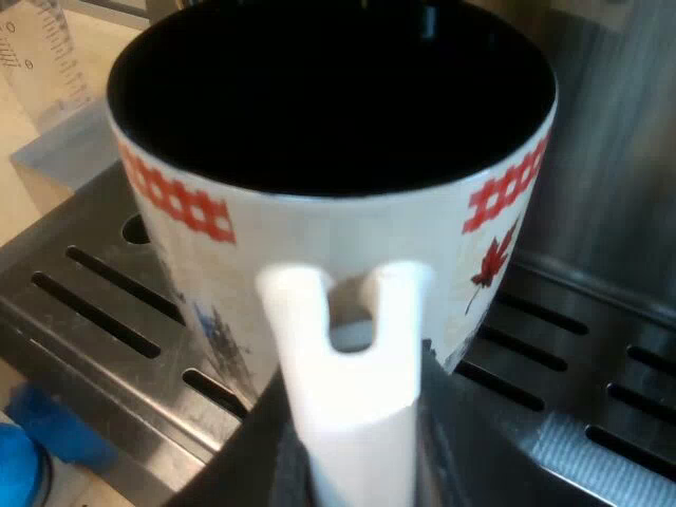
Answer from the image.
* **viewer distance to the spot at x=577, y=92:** 17.7 cm
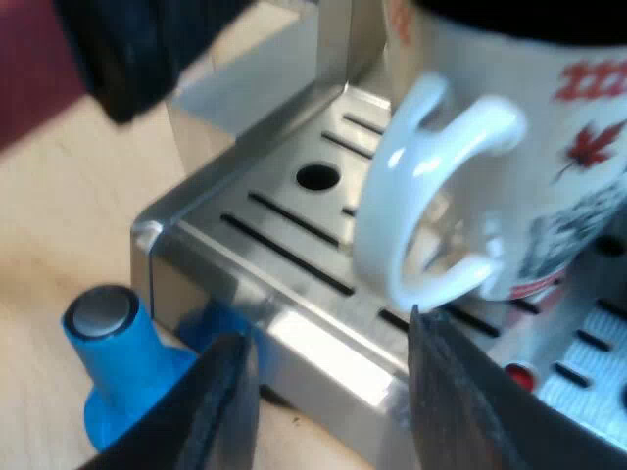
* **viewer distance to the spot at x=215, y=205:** 24.9 cm
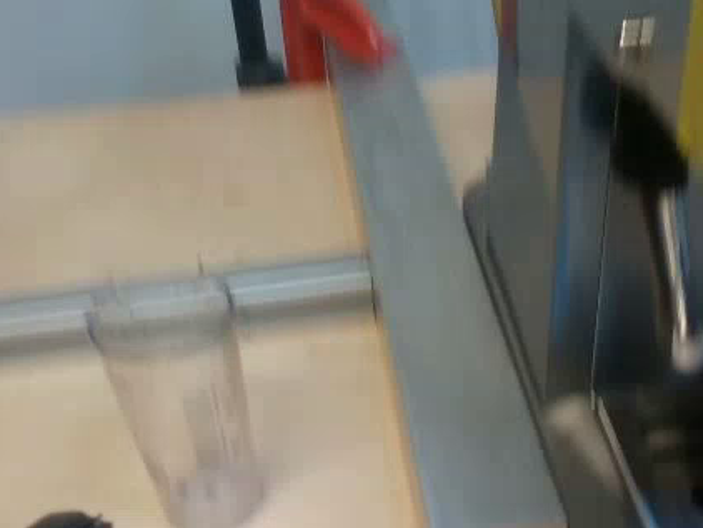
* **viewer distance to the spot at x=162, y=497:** 40.7 cm
